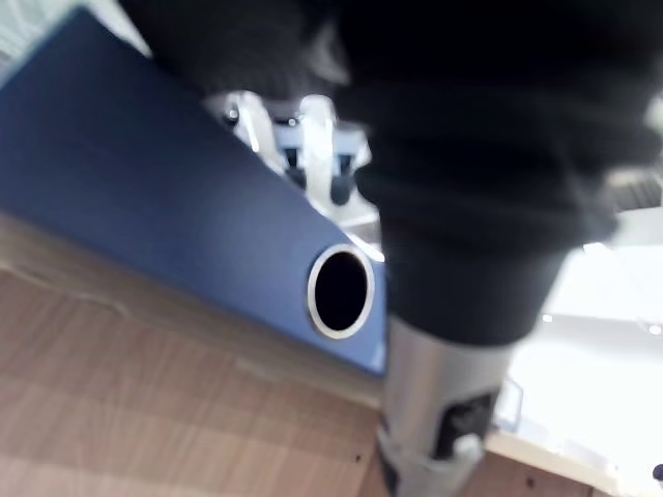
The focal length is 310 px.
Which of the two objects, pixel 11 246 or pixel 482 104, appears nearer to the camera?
pixel 482 104

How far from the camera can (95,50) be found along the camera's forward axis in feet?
0.212

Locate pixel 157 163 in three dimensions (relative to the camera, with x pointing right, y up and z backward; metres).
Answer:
(-0.042, 0.021, -0.073)

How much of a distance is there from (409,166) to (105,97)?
65 mm

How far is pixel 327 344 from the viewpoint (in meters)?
0.103

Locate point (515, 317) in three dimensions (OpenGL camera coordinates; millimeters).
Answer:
(35, -12, -63)

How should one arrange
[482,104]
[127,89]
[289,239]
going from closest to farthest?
[482,104] → [127,89] → [289,239]

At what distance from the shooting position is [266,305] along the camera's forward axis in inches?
3.54

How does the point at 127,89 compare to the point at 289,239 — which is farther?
the point at 289,239

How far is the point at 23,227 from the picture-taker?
61 mm

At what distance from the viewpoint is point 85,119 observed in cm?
6.4

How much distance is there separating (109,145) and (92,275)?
33 millimetres

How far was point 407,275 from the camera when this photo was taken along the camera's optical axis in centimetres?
6.4

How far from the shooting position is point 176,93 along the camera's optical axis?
0.246ft

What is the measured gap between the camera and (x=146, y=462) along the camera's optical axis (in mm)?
370

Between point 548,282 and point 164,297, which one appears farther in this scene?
point 164,297

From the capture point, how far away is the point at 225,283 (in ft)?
0.270

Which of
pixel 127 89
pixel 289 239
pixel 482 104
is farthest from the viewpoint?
pixel 289 239

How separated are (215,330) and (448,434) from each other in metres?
0.072

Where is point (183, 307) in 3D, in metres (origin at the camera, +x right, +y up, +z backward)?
(-0.043, -0.014, -0.086)

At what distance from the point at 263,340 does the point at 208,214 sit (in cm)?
4.3

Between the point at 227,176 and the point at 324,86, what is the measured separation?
0.037 meters
